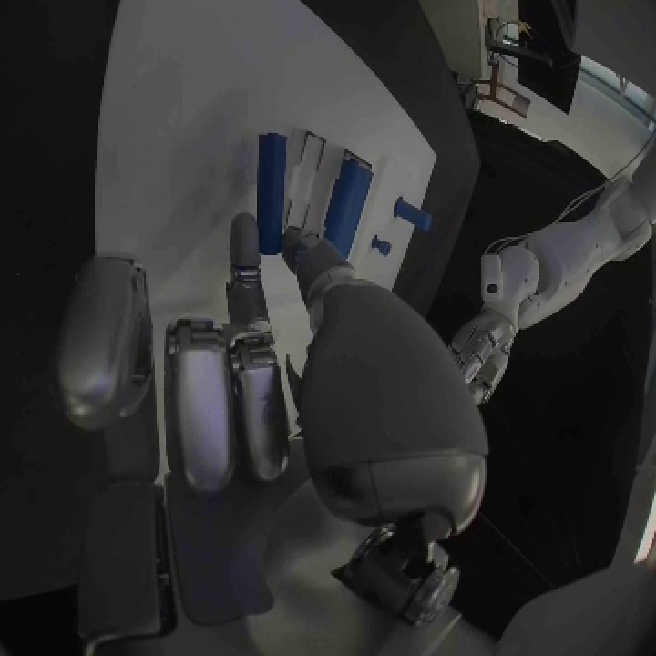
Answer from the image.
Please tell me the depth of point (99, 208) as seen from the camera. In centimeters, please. ~7.6cm
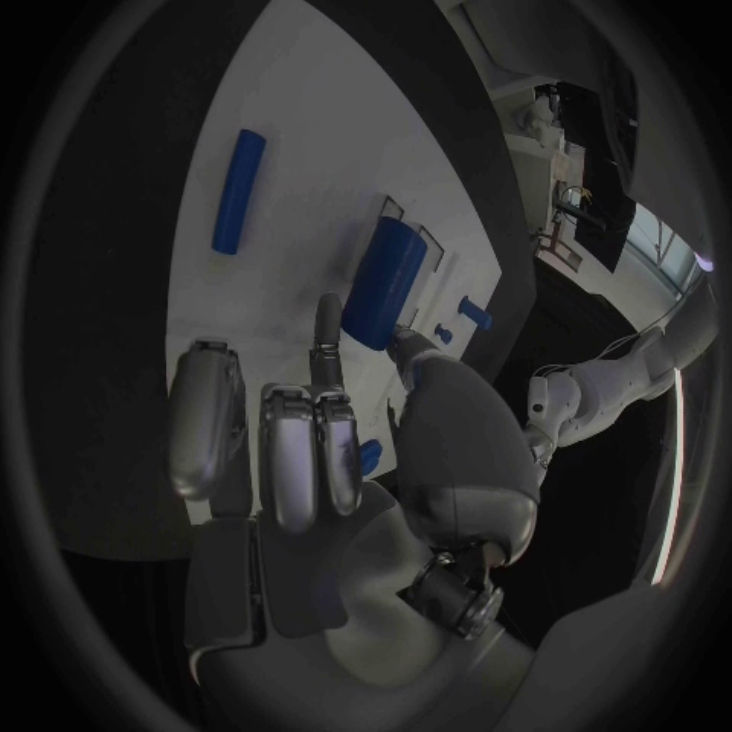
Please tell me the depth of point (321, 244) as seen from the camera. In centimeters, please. ~12.4cm
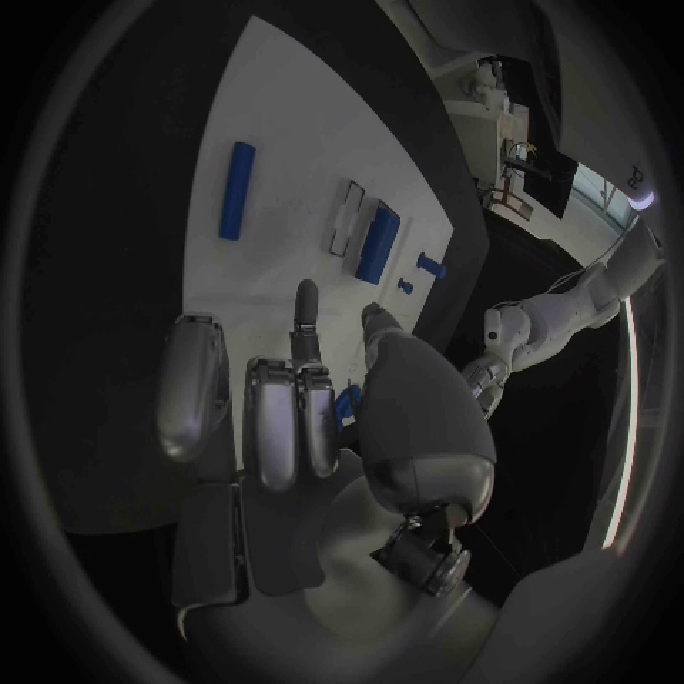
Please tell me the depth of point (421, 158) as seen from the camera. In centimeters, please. ~18.4cm
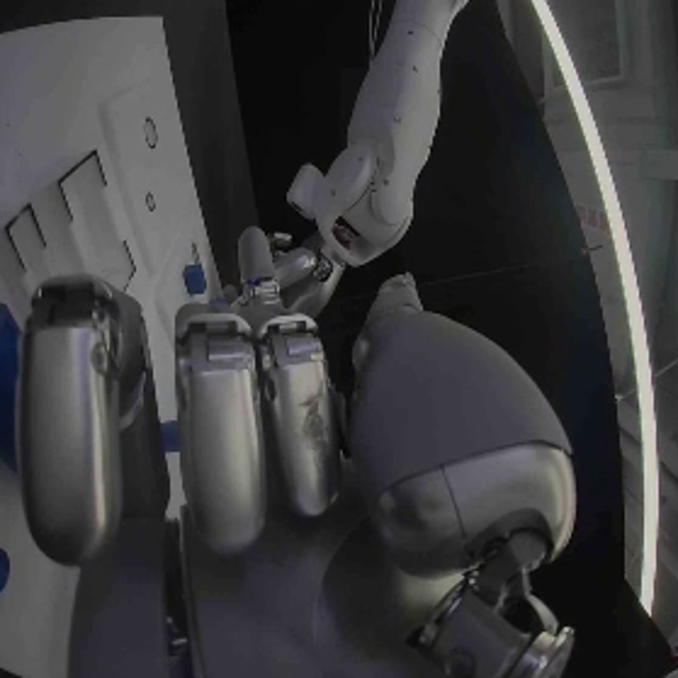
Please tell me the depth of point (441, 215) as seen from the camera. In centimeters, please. ~92.7cm
